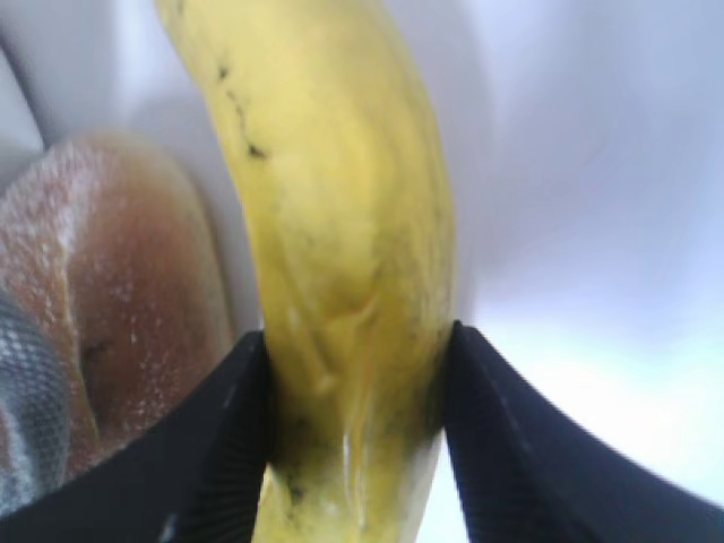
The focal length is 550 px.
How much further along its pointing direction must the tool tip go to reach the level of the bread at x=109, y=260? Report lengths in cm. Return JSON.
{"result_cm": 1.7}
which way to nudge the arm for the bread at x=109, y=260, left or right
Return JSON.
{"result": "left"}
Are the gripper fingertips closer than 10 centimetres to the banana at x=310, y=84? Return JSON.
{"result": true}
